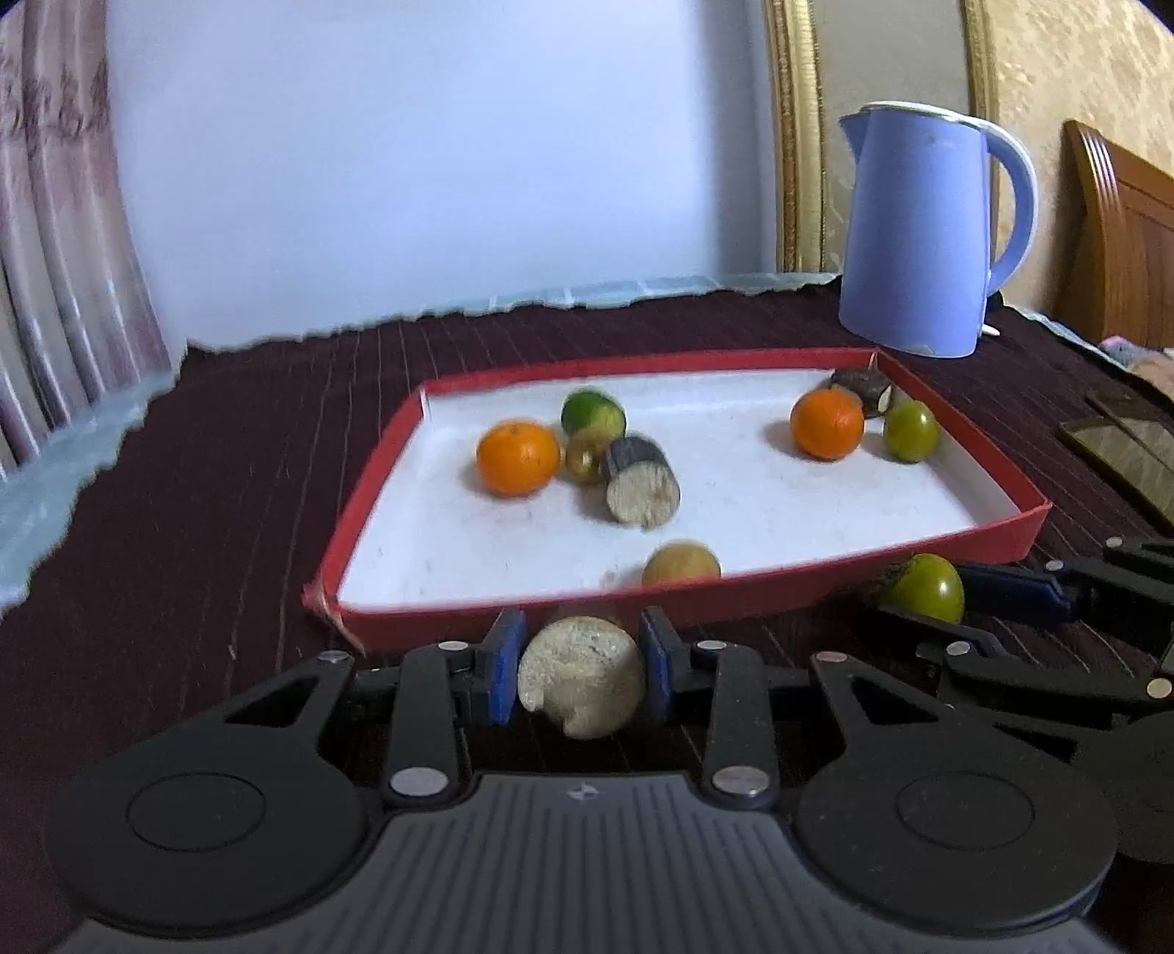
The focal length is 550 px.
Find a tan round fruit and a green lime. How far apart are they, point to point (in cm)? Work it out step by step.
Tan round fruit: pixel (682, 561), depth ≈ 19.6 cm
Green lime: pixel (588, 409), depth ≈ 29.6 cm
Offset across the image ≈ 7.7 cm
Depth offset = 29.6 − 19.6 = 10.0 cm
Total distance = √(offset across the image² + depth offset²) = √(7.7² + 10.0²) = 12.6 cm
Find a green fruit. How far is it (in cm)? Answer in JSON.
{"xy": [910, 425], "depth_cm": 26.2}
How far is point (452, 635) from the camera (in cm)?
19.0
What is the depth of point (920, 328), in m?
0.402
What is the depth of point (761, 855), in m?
0.046
